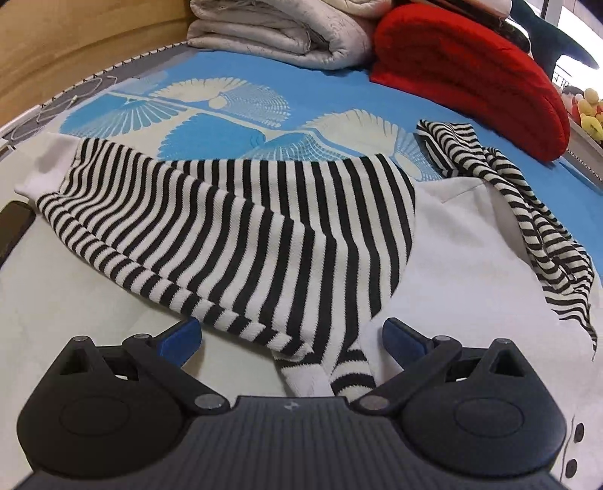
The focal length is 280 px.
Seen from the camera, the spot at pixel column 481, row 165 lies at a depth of 0.28 meters.
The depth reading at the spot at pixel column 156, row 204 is 0.22 meters.
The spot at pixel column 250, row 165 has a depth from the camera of 0.24 meters.
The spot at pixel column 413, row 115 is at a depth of 0.45 meters.
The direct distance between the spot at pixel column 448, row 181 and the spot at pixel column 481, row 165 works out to 0.06 meters.
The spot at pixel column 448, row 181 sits 0.28 meters from the camera.
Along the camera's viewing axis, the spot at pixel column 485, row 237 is 0.24 meters out.
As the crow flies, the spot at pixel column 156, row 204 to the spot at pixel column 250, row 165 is 0.09 meters.
